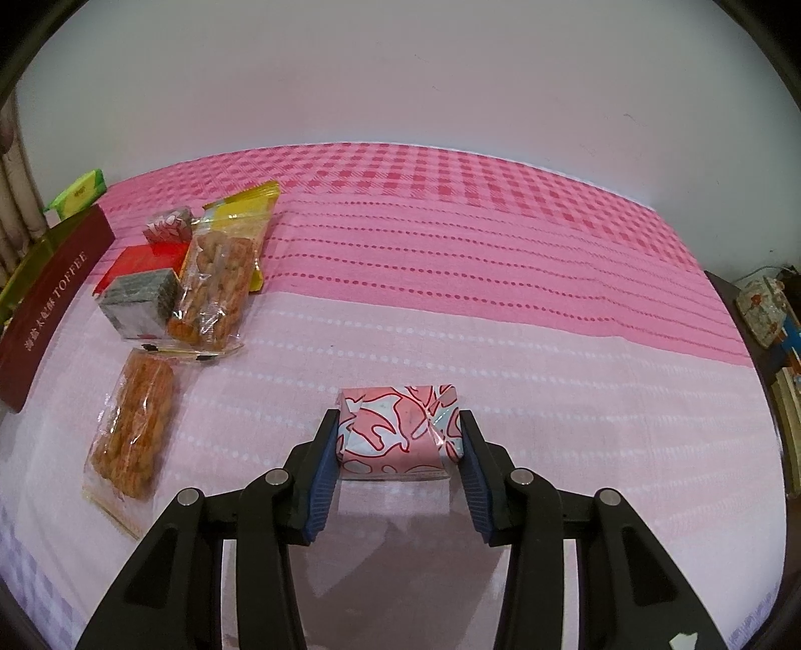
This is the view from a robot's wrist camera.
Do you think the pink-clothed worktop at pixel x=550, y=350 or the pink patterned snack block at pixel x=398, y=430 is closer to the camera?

pink patterned snack block

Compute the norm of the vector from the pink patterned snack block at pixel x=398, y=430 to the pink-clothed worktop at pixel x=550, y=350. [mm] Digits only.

103

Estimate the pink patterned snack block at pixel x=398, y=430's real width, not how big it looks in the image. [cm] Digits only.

4.3

